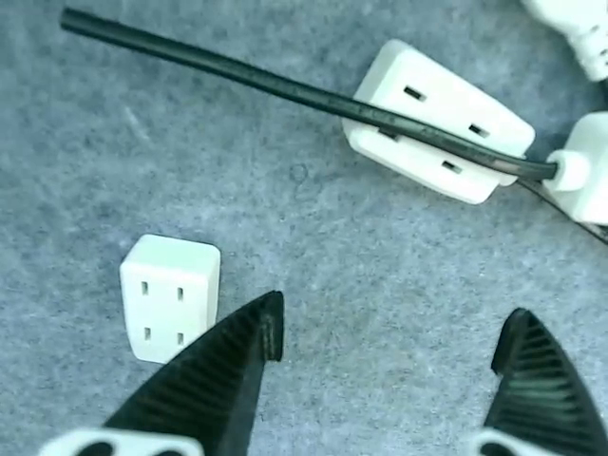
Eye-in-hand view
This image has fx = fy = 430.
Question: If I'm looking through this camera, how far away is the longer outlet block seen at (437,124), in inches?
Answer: about 4.7 inches

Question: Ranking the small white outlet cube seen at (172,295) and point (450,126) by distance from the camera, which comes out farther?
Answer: the small white outlet cube seen at (172,295)

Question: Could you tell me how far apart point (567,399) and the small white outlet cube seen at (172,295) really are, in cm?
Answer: about 12.2 centimetres

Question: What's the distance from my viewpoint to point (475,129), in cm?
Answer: about 12.4 centimetres

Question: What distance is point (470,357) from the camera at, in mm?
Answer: about 201 millimetres

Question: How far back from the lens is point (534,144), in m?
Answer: about 0.145 metres

